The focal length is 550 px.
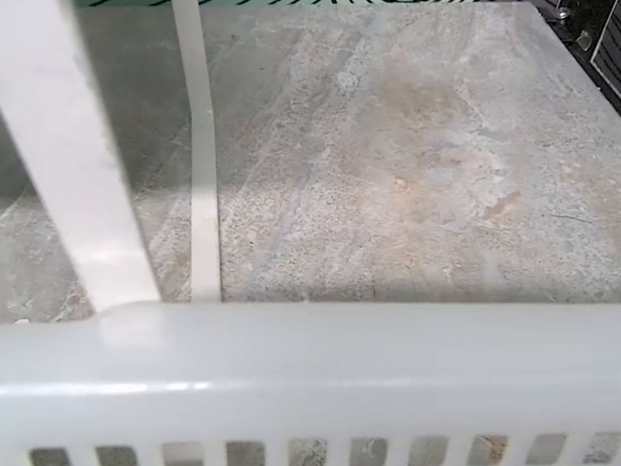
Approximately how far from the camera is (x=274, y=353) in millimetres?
86

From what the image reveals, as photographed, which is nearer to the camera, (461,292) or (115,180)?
(115,180)

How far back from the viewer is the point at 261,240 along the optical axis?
0.819 feet

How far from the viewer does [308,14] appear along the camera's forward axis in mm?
393

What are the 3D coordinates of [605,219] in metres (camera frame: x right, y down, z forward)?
(0.145, -0.005, 0.268)

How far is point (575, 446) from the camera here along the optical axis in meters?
0.091

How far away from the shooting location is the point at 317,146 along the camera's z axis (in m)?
0.296

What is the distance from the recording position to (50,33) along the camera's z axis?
64mm

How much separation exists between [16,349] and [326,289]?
158 millimetres

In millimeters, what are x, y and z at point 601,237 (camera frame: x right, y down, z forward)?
(139, 3, 259)

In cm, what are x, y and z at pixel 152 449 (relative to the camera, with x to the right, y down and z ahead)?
(-2.5, 3.3, 8.7)

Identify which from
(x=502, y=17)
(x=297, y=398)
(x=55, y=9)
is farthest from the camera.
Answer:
(x=502, y=17)

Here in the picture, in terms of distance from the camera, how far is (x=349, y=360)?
8.6 cm

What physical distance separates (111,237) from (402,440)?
2.17 inches

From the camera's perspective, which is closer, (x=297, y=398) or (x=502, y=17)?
(x=297, y=398)

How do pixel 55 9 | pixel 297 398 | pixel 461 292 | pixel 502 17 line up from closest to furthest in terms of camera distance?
pixel 55 9 → pixel 297 398 → pixel 461 292 → pixel 502 17

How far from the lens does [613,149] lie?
30.6cm

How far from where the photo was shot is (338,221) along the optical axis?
260 mm

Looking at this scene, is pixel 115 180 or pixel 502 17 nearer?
pixel 115 180

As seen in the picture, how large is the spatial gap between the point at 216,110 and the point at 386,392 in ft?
0.832

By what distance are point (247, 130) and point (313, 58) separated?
0.081m

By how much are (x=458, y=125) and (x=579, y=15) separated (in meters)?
0.217
